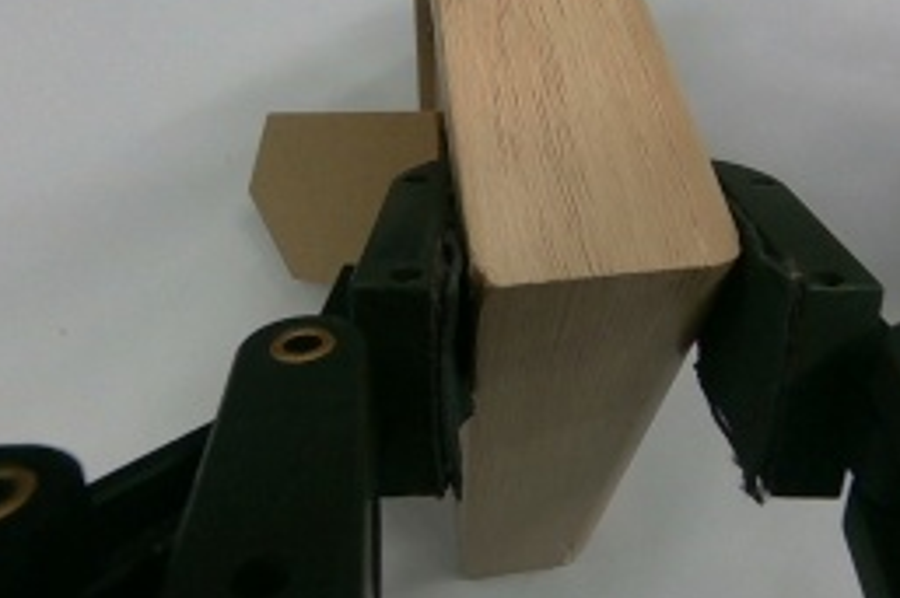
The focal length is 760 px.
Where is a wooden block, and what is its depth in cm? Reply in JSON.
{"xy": [600, 239], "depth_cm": 6.8}
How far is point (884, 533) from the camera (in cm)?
6.1
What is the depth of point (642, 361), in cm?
7.9
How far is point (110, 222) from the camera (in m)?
0.215
